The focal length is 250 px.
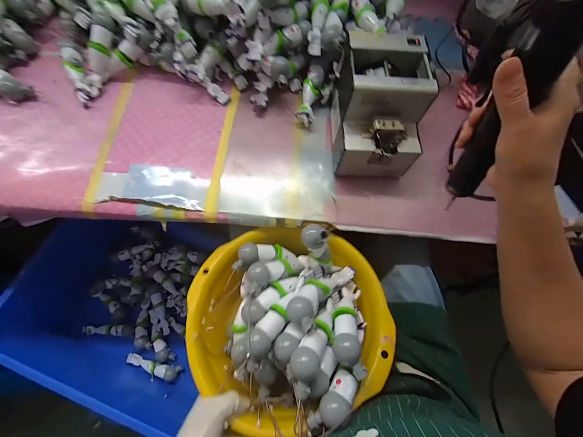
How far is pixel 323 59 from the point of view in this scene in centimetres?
48.7

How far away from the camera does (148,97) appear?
498 millimetres

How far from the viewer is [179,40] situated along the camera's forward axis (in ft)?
1.512

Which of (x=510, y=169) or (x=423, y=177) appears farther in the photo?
(x=423, y=177)

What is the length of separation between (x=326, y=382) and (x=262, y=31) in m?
0.558

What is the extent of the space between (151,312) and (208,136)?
610 millimetres

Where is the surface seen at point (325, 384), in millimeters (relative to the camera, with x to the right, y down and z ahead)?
(43, 208, 318)

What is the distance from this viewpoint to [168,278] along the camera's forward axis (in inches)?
29.77

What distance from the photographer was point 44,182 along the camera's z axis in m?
0.427

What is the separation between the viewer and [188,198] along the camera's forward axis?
0.424 meters

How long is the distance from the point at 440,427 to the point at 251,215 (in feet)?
1.129

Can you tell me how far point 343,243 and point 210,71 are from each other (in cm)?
42.7

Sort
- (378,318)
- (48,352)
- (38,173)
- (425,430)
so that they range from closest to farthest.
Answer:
1. (425,430)
2. (378,318)
3. (38,173)
4. (48,352)

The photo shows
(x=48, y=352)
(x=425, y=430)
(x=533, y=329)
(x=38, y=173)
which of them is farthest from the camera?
(x=48, y=352)

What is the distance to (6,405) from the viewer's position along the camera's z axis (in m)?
0.857

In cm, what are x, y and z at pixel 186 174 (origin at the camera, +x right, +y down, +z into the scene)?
(-18.4, -7.6, 44.4)

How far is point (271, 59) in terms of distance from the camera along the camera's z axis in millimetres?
459

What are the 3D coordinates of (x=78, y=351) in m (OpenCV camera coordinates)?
(-0.564, 0.351, 0.671)

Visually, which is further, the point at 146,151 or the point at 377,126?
the point at 146,151

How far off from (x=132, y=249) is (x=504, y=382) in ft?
3.235

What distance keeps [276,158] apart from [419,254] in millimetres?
340

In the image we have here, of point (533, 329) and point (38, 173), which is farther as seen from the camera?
point (38, 173)

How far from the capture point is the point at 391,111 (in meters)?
0.389
